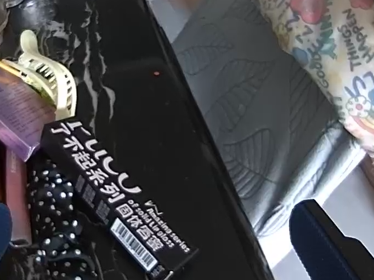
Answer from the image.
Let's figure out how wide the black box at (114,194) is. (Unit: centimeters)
approximately 2.9 cm
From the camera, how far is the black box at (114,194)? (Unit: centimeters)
approximately 18.1 cm
